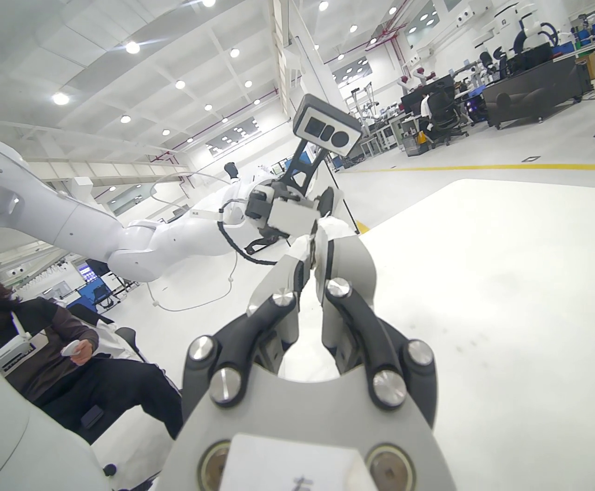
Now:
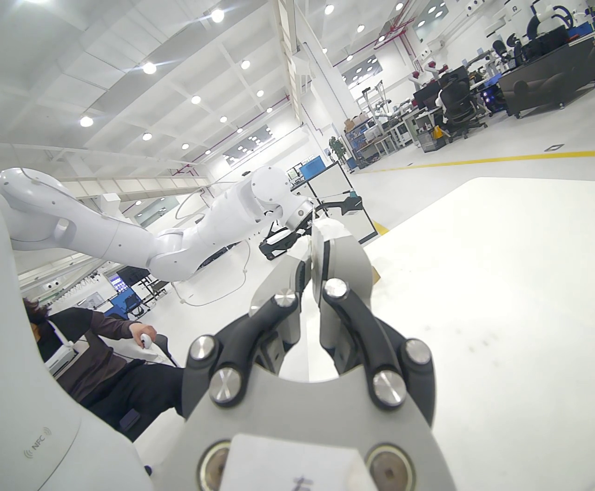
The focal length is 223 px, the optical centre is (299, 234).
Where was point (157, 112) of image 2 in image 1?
[138, 94]
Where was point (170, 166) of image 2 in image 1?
[148, 152]
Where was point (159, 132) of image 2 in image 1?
[138, 116]
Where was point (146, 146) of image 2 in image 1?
[123, 129]
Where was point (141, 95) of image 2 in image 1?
[121, 75]
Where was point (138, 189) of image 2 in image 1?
[113, 173]
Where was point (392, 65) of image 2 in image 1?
[382, 69]
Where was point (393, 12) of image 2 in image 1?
[386, 16]
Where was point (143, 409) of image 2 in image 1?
[107, 406]
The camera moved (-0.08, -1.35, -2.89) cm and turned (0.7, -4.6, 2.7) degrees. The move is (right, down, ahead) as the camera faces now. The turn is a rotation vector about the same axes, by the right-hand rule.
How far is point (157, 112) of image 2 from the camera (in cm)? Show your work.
Match in image 1: (138, 94)
Lens distortion: too large to triangulate
Depth ≈ 396.7 cm
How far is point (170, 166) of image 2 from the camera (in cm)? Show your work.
Match in image 1: (148, 152)
Lens distortion: too large to triangulate
Depth ≈ 569.1 cm
